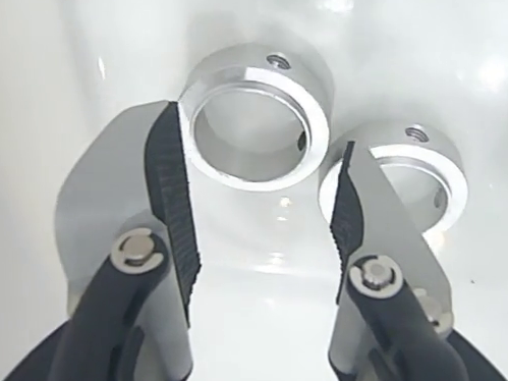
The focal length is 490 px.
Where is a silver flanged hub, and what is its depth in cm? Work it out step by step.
Position in the image: (257, 110)
Edge pixels: (255, 45), (255, 189)
Size in the image = 189 - 45 = 144 px
Physical size ≈ 4.6 cm
Depth = focal length · physical size / size in the image = 490 · 4.6 / 144 = 15.7 cm
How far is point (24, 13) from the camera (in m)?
0.153
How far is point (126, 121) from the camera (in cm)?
11.6
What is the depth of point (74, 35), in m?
0.154
